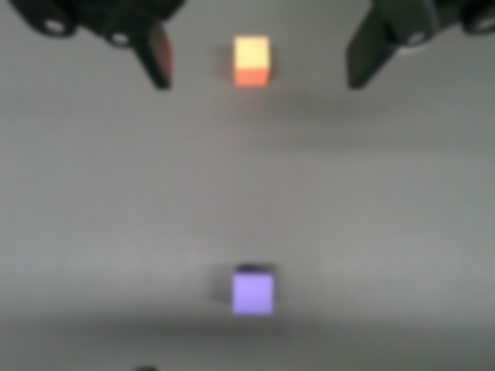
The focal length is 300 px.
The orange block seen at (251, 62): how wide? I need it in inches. 2.5 inches
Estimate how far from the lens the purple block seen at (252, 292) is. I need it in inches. 18.6 inches
